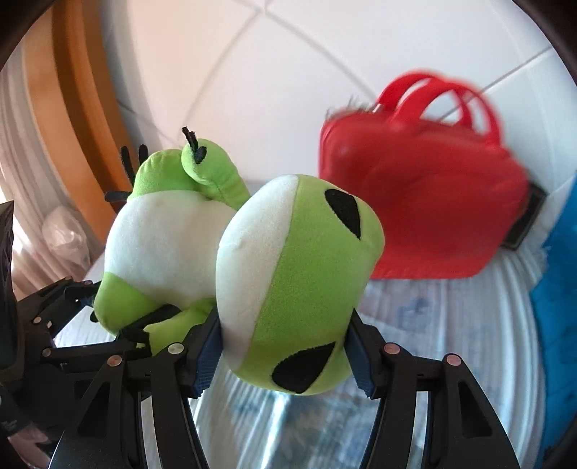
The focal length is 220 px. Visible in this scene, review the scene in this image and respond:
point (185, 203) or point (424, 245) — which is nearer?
point (185, 203)

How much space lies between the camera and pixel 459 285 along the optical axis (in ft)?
0.96

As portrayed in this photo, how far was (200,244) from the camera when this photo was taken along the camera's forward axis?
129mm

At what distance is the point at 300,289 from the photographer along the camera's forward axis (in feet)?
0.30

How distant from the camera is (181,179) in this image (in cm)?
13.9

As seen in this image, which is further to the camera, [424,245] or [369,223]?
[424,245]

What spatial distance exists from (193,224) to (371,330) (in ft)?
0.38

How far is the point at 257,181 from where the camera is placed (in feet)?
1.84

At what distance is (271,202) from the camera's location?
0.10m

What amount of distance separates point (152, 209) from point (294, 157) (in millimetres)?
430

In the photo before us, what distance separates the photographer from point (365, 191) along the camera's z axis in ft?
0.73

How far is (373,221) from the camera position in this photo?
0.353 ft

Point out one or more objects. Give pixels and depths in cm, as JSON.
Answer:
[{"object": "red case", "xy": [426, 217], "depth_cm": 22.3}]

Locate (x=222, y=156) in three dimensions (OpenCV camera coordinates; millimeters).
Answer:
(-41, -59, 138)

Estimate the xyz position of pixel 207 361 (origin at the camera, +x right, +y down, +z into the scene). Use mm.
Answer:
(-31, 48, 78)

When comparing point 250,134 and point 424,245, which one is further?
point 250,134

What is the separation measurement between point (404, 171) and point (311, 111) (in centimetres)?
30.0

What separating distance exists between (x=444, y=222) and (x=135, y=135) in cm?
78.0
